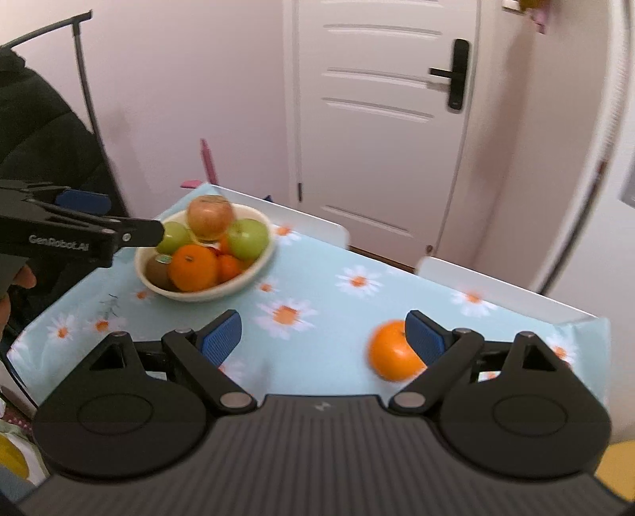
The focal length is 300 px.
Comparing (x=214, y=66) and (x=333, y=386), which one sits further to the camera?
(x=214, y=66)

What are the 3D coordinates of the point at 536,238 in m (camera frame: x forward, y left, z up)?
(0.414, -0.373, 0.012)

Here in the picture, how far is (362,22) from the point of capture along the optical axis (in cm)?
92.1

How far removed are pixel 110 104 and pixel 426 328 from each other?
916mm

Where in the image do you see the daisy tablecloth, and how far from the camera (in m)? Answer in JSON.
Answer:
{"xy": [318, 285], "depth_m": 0.369}

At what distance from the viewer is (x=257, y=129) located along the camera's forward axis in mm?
1219

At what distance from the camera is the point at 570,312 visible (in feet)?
0.898

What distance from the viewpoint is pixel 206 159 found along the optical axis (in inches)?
24.39

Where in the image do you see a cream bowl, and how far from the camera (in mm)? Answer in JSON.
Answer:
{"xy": [254, 269], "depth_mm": 341}

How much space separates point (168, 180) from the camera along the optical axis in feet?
2.980

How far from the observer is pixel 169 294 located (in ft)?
0.997

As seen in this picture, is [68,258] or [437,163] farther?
[437,163]

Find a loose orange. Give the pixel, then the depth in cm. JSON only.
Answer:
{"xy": [390, 356], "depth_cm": 24.6}

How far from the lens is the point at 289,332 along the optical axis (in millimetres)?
315

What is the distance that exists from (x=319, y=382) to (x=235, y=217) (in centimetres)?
29.4

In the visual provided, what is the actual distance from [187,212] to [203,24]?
0.811 metres

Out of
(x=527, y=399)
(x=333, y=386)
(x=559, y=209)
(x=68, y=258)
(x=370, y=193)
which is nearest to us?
(x=527, y=399)

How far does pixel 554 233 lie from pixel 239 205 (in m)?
0.483

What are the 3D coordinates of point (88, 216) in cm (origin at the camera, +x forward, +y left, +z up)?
(12.8, 13.1, 1.6)

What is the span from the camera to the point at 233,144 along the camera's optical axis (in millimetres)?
1126
